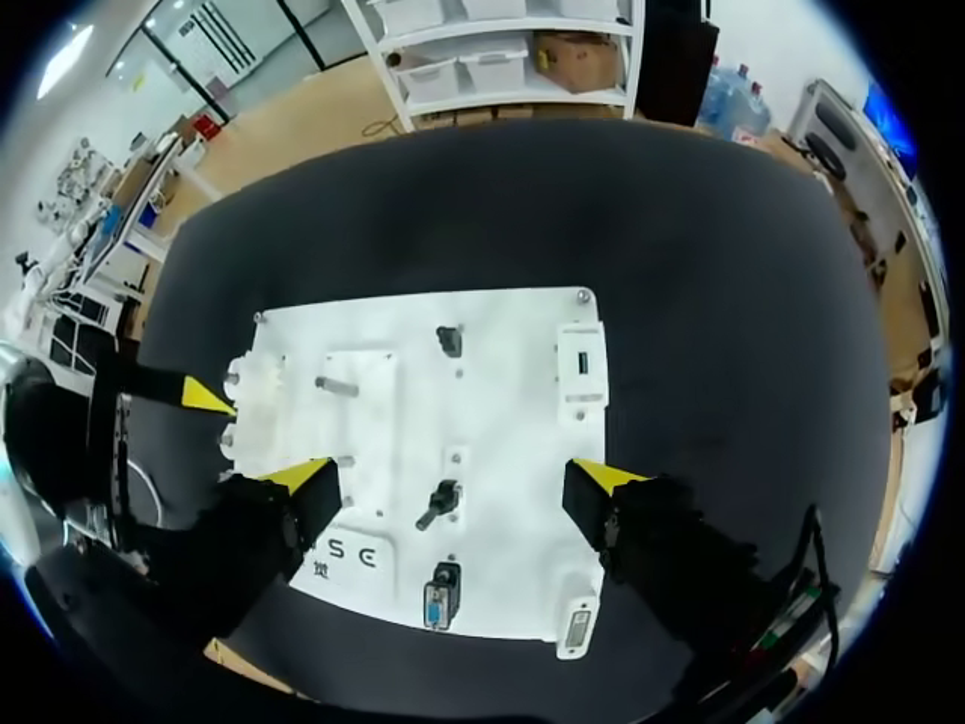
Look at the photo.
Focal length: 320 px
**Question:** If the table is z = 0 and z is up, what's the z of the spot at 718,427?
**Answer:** 0mm

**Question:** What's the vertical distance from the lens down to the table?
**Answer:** 204mm

